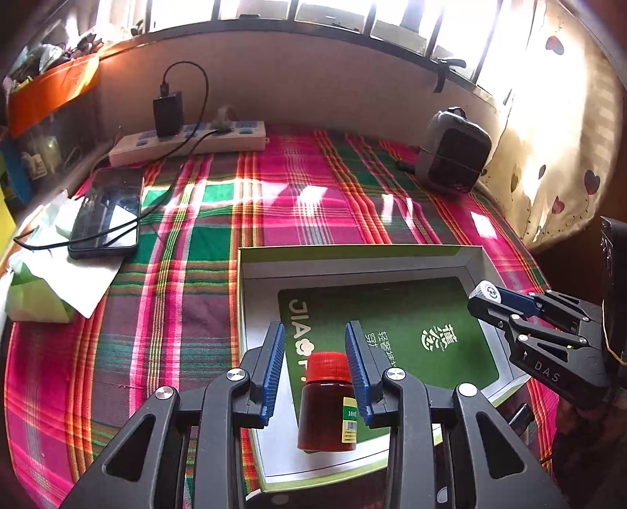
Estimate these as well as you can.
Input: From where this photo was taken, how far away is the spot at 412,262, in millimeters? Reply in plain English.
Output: In camera coordinates, the spot at 412,262 has a depth of 207 millimeters.
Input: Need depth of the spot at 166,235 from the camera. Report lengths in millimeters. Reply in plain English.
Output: Seen from the camera, the spot at 166,235 lies at a depth of 195 millimeters.
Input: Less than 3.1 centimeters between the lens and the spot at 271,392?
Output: no
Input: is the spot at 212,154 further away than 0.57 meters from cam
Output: no
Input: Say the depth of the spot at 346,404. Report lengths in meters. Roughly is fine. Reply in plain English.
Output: The camera is separated from the spot at 346,404 by 0.10 meters.
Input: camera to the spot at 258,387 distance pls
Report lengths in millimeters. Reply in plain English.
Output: The spot at 258,387 lies at roughly 71 millimeters from the camera.
